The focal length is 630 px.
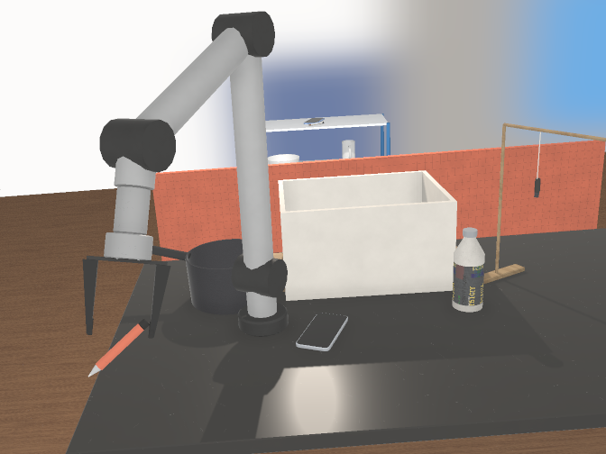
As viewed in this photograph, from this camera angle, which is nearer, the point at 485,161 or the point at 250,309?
the point at 250,309

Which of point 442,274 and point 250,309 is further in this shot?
point 442,274

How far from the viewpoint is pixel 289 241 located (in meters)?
1.454

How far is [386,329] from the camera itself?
1350 mm

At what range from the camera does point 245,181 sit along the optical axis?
1.256 m

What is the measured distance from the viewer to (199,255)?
1.564 meters

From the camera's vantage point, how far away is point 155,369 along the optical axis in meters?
1.230

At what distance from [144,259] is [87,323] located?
134 mm

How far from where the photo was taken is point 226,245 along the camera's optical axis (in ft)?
5.237

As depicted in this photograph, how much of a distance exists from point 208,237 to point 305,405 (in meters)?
1.128

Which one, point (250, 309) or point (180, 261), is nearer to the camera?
point (250, 309)

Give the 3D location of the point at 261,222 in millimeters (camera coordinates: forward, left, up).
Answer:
(1282, 86, 10)

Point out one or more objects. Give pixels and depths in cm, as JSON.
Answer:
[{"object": "bottle", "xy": [468, 273], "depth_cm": 138.0}, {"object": "marker", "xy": [120, 346], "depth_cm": 98.1}, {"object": "phone", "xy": [322, 331], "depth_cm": 133.3}]

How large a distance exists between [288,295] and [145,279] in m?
0.421

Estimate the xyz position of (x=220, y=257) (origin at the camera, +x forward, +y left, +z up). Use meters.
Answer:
(1.601, 0.211, -0.077)

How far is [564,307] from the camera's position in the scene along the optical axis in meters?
1.410

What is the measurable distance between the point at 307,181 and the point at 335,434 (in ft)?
2.702

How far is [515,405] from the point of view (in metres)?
1.080
